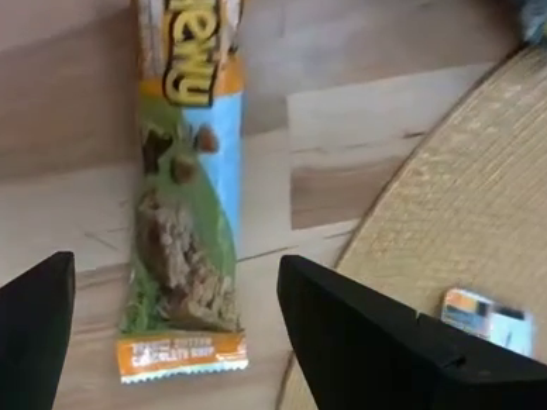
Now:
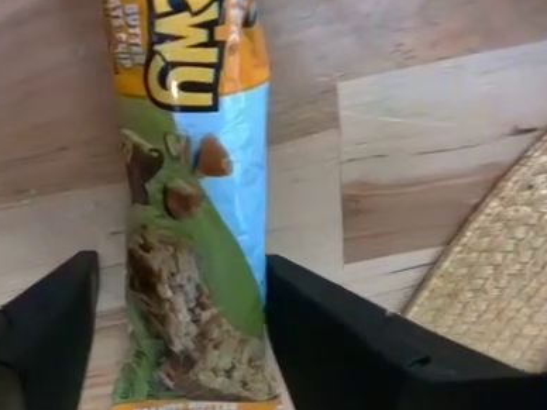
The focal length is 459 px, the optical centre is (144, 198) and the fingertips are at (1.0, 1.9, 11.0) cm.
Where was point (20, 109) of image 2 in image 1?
[56, 107]
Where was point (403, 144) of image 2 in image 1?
[334, 140]
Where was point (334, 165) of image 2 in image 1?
[286, 154]
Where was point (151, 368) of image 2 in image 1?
[151, 304]
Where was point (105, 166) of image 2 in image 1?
[118, 152]
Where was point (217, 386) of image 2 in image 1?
[201, 315]
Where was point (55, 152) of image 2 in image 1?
[80, 140]
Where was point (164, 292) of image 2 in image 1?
[166, 240]
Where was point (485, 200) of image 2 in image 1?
[390, 183]
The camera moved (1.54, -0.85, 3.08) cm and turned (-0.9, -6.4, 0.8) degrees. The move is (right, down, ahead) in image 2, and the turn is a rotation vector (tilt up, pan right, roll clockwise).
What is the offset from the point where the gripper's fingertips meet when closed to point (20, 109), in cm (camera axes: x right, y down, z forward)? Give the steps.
Same point in image 1: (56, 107)
Lens distortion: small
With the camera's turn undone = (56, 107) rotated by (0.9, 6.4, -0.8) degrees = (107, 102)
Shift in x = 107 - 20 = 87 px
Pixels from centre = 107 - 144 = -37 px
Depth = (focal length * move right - pixels from centre * move ahead) / shift = (459 * 1.54 - (-37) * 3.08) / 87 = (706.86 - (-113.96)) / 87 = 820.82 / 87 = 9.4 cm
Right of the camera = (x - centre x) * depth / focal length = (20 - 144) * 9.4 / 459 = -2.5 cm
Down from the camera = (y - centre y) * depth / focal length = (109 - 198) * 9.4 / 459 = -1.8 cm
Offset = (right, down, depth) - fingertips = (-2.5, -1.8, 9.4) - (1.0, 1.9, 11.0) = (-3.5, -3.7, -1.6) cm
Would closing now pinch that exact spot? no
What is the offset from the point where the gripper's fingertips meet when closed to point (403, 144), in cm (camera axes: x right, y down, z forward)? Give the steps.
Same point in image 1: (334, 140)
Lens distortion: small
With the camera's turn undone = (334, 140) rotated by (0.9, 6.4, -0.8) degrees = (397, 126)
Shift in y = 126 - 144 = -18 px
Pixels from centre = 126 - 198 = -72 px
Depth = (focal length * move down - pixels from centre * move ahead) / shift = (459 * (-0.85) - (-72) * 3.08) / (-18) = (-390.15 - (-221.76)) / (-18) = -168.39 / (-18) = 9.4 cm
Right of the camera = (x - centre x) * depth / focal length = (403 - 144) * 9.4 / 459 = 5.3 cm
Down from the camera = (y - centre y) * depth / focal length = (144 - 198) * 9.4 / 459 = -1.1 cm
Offset = (right, down, depth) - fingertips = (5.3, -1.1, 9.4) - (1.0, 1.9, 11.0) = (4.3, -3.0, -1.6) cm
Would closing now pinch that exact spot? no
